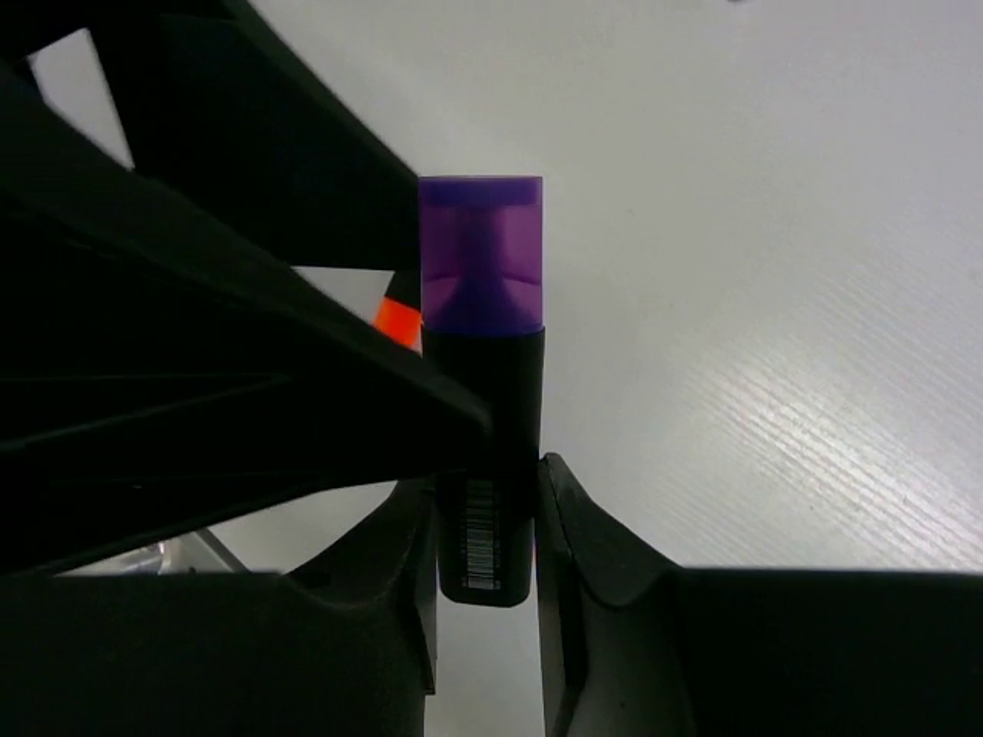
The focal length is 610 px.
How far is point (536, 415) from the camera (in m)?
0.141
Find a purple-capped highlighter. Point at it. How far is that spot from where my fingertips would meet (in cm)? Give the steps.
Where the fingertips would meet: at (491, 464), depth ≈ 14.9 cm
Purple-capped highlighter: at (479, 221), depth ≈ 12.1 cm
Forward = object depth - fingertip depth = 12.1 - 14.9 = -2.8 cm
Right of the fingertips ≈ -0.2 cm
Down from the fingertips ≈ -5.3 cm
Total distance = sqrt(forward^2 + right^2 + down^2) = sqrt((-2.8)^2 + (-0.2)^2 + (-5.3)^2) = 6.0 cm
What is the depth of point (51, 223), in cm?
6.1
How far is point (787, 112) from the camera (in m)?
0.306
